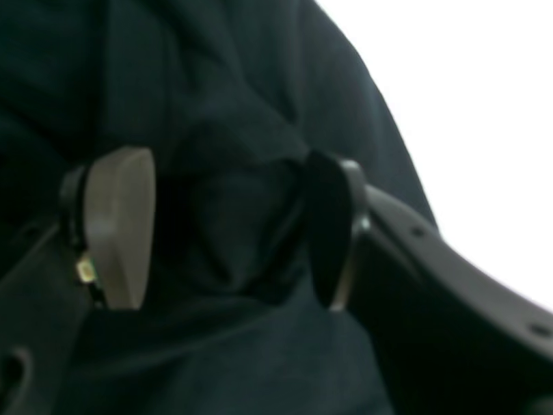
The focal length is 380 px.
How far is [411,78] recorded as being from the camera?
22.6 cm

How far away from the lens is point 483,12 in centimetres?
25.1

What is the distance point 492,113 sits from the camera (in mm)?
252

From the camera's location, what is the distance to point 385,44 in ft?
0.72

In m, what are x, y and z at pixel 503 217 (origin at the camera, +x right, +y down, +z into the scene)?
(0.139, 0.006, 0.253)

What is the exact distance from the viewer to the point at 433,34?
234 millimetres

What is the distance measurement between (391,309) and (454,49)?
0.22 metres

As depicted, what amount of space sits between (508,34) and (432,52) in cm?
6.7

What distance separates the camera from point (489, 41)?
25.3 cm

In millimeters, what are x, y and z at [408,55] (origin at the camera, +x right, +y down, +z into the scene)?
(75, -88, 226)

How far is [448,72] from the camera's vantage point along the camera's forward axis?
0.781ft

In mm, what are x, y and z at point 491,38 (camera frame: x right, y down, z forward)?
(135, -108, 254)

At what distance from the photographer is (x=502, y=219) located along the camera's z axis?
252 mm

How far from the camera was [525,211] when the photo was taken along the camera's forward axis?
261 millimetres
